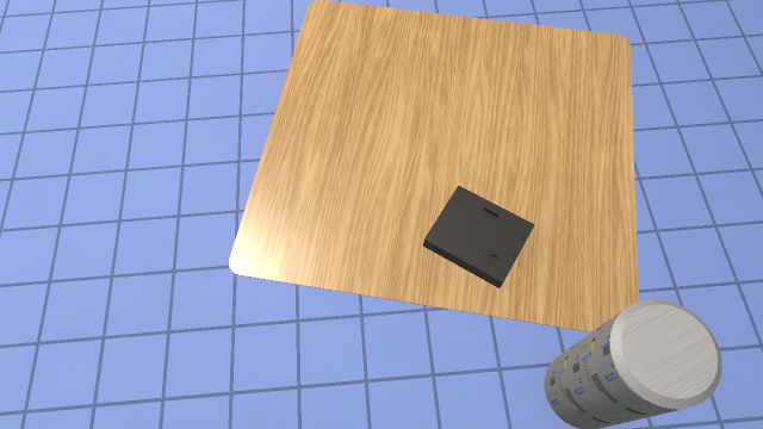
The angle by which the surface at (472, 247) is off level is 0°.
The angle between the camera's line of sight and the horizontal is 64°.
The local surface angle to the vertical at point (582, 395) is 0°.
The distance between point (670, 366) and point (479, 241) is 17.7 cm.
